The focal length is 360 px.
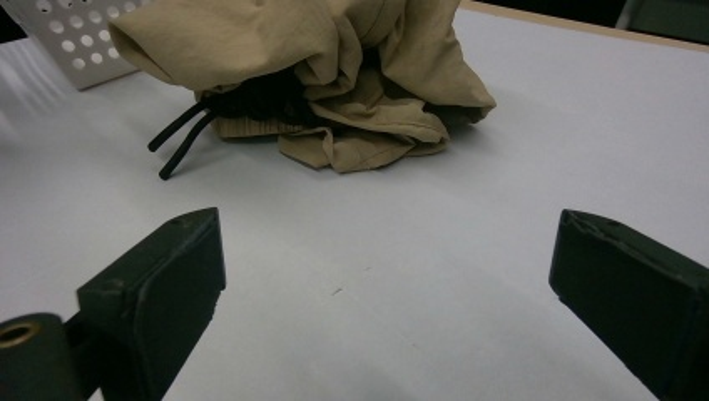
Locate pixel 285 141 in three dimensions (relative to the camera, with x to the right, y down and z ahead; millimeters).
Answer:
(-47, -40, 247)

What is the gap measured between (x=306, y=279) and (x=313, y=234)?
28mm

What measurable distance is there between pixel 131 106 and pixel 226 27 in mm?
160

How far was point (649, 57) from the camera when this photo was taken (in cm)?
31.6

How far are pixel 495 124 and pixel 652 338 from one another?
8.24 inches

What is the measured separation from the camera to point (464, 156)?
0.763 ft

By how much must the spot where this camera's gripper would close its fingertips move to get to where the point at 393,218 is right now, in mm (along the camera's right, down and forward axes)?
(13, 3, 85)

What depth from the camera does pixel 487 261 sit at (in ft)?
0.571

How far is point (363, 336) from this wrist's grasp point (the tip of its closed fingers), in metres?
0.063

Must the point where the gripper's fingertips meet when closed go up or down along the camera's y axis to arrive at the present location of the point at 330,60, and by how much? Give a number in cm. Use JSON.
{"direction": "up", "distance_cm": 8.3}

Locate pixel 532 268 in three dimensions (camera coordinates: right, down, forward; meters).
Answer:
(0.084, 0.032, 0.170)

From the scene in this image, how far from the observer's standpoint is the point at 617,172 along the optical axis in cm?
21.4

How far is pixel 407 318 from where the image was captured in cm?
15.5

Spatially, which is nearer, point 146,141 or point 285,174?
point 285,174

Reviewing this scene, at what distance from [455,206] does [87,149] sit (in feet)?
0.852

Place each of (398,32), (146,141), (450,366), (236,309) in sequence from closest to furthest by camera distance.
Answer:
(450,366)
(236,309)
(398,32)
(146,141)

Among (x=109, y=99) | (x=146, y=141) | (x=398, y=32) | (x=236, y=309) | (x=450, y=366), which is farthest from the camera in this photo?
(x=109, y=99)

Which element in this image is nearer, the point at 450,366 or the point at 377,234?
the point at 450,366

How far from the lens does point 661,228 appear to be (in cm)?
18.3

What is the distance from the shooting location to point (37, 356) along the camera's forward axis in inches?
1.88

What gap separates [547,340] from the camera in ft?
0.477

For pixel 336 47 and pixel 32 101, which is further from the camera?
pixel 32 101

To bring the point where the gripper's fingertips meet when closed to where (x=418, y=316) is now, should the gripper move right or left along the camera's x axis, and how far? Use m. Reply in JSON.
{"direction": "right", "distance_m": 0.019}

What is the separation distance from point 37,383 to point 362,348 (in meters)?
0.116

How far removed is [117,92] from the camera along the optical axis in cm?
32.4

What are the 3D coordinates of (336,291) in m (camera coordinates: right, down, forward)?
(-0.008, 0.042, 0.167)

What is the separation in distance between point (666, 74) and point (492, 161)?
19.6 centimetres
